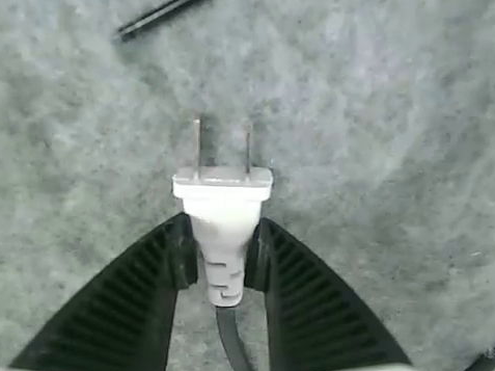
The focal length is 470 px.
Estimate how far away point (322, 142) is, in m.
0.13
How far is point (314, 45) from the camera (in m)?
0.12
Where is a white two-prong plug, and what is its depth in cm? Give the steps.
Location: (221, 211)
Opposite edges: (182, 203), (257, 224)
Size in pixels = sqrt((257 - 182)^2 + (224 - 203)^2) = 78 px
Real size: about 2.0 cm
Depth = focal length * real size / size in pixels = 470 * 2.0 / 78 = 12.1 cm
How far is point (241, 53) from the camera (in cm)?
11.4
